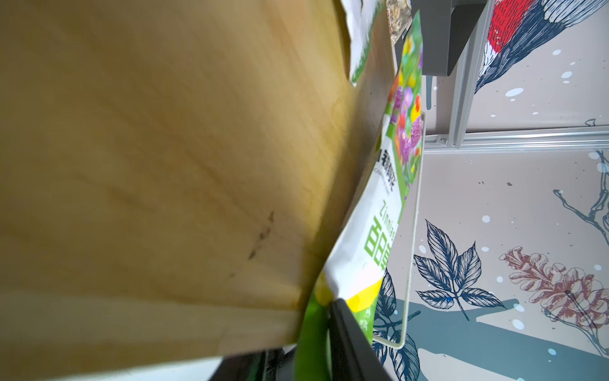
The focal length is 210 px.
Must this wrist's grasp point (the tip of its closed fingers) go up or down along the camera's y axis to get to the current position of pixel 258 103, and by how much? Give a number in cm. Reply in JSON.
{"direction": "up", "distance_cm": 6.9}

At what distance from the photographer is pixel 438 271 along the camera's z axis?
549 millimetres

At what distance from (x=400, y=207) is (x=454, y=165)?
0.598 metres

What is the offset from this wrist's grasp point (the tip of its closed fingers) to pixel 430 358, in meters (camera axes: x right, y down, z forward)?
(0.308, 0.332, 0.410)

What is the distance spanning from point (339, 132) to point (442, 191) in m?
0.638

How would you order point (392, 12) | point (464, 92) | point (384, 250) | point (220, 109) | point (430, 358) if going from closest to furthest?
point (220, 109), point (384, 250), point (392, 12), point (464, 92), point (430, 358)

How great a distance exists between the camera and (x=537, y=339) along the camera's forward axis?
1.420 ft

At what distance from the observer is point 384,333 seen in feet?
1.861

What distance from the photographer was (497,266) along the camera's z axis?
1.628ft

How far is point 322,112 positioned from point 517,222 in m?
0.666

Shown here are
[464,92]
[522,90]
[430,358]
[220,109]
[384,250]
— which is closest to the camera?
[220,109]

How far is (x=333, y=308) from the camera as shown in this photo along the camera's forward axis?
8.3cm

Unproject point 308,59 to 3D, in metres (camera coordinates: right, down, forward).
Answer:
(0.003, -0.038, 0.069)

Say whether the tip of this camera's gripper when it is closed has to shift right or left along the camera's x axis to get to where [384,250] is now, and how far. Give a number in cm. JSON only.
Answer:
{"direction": "right", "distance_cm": 4.7}

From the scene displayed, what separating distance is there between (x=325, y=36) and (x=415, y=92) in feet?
0.323

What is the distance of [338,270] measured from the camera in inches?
3.45

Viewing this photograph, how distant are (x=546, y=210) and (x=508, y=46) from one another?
354 millimetres

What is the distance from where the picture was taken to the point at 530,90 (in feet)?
1.470

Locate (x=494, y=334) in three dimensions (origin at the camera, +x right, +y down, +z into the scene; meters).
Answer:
(0.421, 0.303, 0.465)

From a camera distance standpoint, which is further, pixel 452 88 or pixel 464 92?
pixel 452 88

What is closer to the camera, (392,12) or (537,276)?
(392,12)

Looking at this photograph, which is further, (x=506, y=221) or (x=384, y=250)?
(x=506, y=221)

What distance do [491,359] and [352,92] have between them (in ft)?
2.136

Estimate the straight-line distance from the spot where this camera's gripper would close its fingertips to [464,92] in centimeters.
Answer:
50.8

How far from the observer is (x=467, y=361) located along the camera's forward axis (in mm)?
473

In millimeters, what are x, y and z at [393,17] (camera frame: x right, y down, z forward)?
(93, -158, 214)

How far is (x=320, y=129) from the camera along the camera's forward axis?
0.078m
